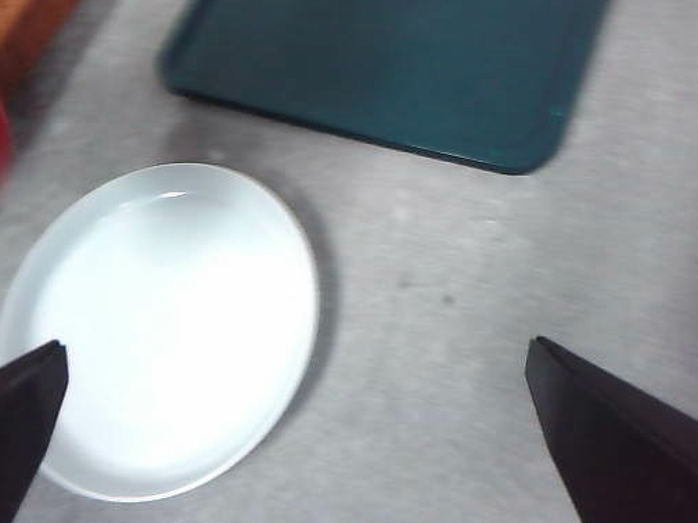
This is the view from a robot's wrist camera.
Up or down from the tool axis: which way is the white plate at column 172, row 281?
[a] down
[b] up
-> a
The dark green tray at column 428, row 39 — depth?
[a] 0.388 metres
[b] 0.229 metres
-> a
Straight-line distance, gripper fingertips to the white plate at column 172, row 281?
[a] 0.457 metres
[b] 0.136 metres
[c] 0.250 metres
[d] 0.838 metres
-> c
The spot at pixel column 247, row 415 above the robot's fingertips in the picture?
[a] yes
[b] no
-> b
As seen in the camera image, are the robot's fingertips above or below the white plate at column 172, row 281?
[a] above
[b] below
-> b
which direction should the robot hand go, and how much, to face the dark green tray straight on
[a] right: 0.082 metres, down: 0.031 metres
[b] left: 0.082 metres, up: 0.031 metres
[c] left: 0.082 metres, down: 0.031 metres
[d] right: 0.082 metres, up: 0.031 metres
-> d
